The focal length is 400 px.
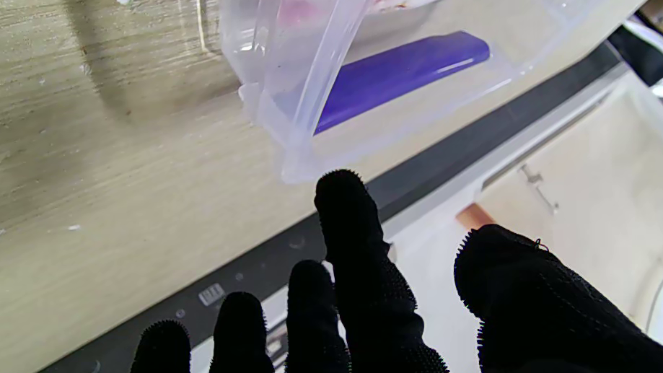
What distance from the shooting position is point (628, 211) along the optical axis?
2.320 ft

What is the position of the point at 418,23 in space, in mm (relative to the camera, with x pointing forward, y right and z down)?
(260, 57, -105)

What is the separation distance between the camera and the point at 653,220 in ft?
2.335

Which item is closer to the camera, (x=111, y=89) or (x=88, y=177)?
(x=111, y=89)

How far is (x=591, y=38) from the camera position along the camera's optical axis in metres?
0.683

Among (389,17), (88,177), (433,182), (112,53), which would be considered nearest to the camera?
(112,53)

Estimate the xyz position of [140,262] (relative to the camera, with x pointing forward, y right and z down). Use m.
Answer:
(0.312, -0.150, 0.060)

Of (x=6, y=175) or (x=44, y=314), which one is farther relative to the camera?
(x=44, y=314)

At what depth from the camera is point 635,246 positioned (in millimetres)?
682

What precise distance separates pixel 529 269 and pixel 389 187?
1.726 ft

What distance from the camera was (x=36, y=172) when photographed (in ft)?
0.563

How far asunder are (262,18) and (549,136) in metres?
0.702

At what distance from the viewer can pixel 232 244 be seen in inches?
16.39

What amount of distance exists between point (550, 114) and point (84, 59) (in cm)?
78.2

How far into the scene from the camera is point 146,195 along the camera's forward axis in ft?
0.781

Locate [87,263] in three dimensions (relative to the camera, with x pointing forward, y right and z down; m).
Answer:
(0.264, -0.162, 0.052)

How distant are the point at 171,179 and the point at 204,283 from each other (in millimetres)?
246

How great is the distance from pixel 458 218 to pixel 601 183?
32.8cm

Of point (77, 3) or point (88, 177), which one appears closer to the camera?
point (77, 3)

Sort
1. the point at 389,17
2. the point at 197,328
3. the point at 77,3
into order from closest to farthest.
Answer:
1. the point at 77,3
2. the point at 389,17
3. the point at 197,328

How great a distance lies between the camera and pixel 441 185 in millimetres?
630

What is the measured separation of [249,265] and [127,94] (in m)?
0.336

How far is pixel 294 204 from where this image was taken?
1.419 feet
